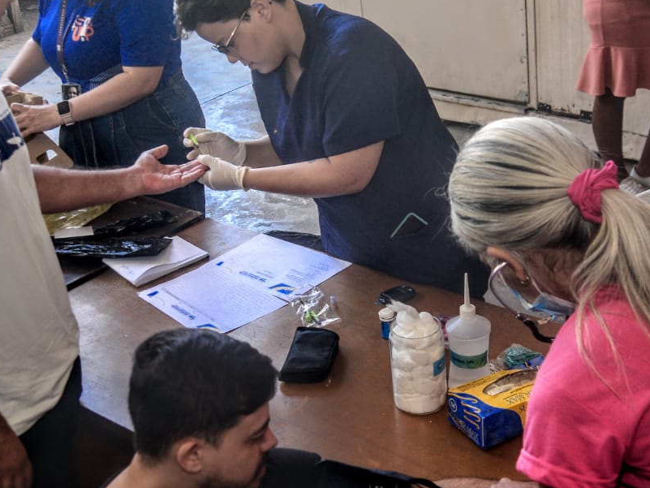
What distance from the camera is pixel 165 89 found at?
331cm

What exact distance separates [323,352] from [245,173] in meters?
0.64

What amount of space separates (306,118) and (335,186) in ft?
0.71

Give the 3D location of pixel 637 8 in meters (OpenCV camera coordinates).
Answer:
(1.29, -0.97, 3.87)

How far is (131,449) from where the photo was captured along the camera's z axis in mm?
2059

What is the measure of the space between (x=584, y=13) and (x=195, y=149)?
2199mm

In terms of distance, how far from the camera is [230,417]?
1.46 m

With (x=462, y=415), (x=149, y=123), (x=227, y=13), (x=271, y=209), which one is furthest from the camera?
(x=271, y=209)

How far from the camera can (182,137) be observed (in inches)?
131

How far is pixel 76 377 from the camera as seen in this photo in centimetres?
210

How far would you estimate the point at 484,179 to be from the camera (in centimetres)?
131

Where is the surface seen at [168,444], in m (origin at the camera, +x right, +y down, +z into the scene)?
(-0.23, 0.30, 1.44)

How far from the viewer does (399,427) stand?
6.06ft

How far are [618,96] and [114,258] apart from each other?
2.39m

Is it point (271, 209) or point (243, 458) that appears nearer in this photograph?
point (243, 458)

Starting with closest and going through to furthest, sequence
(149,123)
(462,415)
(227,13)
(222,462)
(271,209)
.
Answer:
1. (222,462)
2. (462,415)
3. (227,13)
4. (149,123)
5. (271,209)

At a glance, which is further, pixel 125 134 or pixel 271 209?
pixel 271 209

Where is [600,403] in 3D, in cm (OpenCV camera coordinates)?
(35, 20, 118)

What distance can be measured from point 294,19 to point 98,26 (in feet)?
3.24

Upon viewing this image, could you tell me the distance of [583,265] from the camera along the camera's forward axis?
49.1 inches

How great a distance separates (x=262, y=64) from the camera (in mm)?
2458

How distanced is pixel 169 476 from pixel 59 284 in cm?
75

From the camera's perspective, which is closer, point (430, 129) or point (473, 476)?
point (473, 476)
